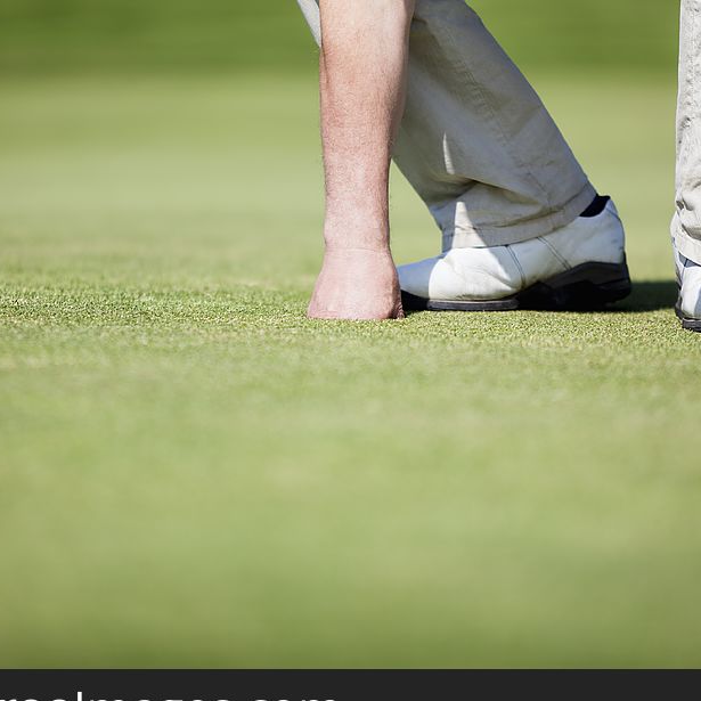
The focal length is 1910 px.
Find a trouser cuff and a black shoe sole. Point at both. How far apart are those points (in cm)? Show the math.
Trouser cuff: pixel (518, 229), depth: about 211.1 cm
Black shoe sole: pixel (547, 292), depth: about 212.4 cm
Difference across the image: about 7.7 cm
Depth difference = 212.4 - 211.1 = 1.3 cm
Total distance = sqrt(difference across the image^2 + depth difference^2) = sqrt(7.7^2 + 1.3^2) = 7.8 cm
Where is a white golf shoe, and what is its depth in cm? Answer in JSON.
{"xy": [528, 269], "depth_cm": 209.3}
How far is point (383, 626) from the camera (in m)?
1.236
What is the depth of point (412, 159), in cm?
214.3
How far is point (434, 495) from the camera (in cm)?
136.2
